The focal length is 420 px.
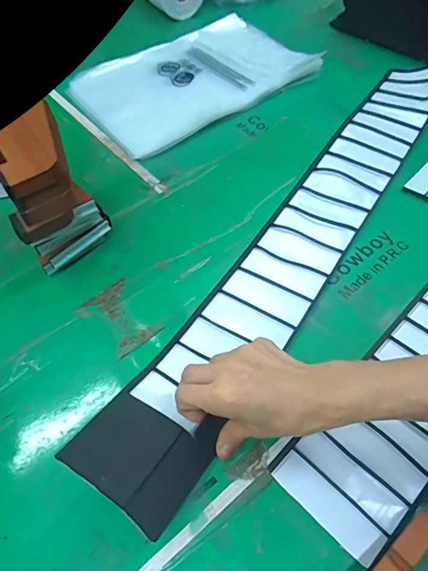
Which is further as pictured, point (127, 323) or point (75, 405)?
point (127, 323)

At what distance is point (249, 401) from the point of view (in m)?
0.30

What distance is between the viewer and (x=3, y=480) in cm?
35.0

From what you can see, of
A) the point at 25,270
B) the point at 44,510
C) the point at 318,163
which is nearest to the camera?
the point at 44,510

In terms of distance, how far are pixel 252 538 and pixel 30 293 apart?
13.10 inches

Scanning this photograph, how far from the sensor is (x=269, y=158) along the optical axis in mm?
579

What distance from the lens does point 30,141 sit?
40.2cm

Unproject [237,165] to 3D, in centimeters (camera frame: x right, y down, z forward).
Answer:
(3.3, -16.5, 57.7)

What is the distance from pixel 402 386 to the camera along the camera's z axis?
0.28 m

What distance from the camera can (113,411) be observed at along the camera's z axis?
1.115 feet

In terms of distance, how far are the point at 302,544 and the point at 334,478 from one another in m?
0.05

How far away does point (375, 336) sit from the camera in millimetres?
404

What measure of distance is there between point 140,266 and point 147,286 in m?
0.03

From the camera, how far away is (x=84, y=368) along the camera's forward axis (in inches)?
16.07

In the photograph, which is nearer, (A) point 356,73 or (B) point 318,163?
(B) point 318,163

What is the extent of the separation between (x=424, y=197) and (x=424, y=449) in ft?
0.98

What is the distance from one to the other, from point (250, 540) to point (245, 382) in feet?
0.40

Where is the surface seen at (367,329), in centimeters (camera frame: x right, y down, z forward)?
(14.9, 4.3, 40.8)

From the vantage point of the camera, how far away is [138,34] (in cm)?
85.7

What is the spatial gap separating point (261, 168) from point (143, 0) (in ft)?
2.00

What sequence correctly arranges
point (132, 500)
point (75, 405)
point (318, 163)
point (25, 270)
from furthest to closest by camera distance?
point (318, 163), point (25, 270), point (75, 405), point (132, 500)

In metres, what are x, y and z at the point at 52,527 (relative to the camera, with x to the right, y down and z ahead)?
(-0.125, 0.188, 0.325)

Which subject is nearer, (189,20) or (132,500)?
(132,500)
